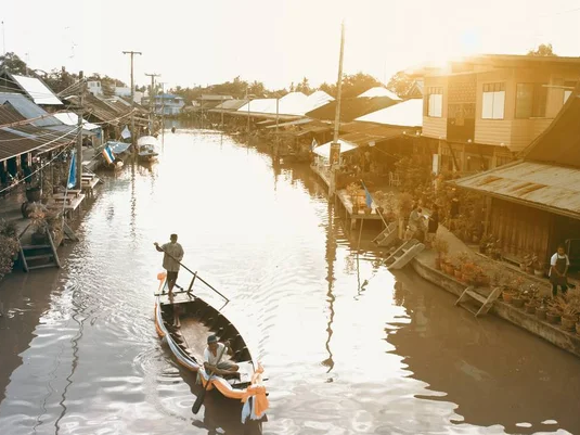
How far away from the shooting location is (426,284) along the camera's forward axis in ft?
68.7

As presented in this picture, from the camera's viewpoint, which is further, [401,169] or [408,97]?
[408,97]

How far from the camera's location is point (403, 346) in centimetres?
1595

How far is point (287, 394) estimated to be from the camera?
43.2 feet

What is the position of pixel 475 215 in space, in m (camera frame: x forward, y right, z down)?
(23.81, 6.92, -0.08)

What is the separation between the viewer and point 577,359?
1450 centimetres

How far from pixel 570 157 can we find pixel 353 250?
9258mm

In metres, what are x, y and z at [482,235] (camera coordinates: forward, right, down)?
(22.42, 6.79, 0.65)

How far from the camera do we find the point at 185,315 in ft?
54.0

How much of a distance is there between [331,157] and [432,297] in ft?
56.6

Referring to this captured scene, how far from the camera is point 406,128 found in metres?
37.6

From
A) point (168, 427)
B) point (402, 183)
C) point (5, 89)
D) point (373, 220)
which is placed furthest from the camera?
point (5, 89)

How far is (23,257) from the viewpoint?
69.0 ft

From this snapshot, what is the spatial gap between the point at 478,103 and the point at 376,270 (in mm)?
8902

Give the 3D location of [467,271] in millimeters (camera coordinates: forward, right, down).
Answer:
(18671, 5207, 1587)

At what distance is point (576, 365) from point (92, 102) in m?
57.6

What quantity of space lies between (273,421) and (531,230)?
36.6 ft

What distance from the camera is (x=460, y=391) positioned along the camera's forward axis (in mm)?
13467

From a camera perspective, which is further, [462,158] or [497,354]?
[462,158]

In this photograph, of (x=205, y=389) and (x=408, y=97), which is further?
(x=408, y=97)

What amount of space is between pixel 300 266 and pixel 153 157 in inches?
1375

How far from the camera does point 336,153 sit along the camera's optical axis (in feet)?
115

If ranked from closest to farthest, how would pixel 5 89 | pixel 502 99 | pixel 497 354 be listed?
1. pixel 497 354
2. pixel 502 99
3. pixel 5 89
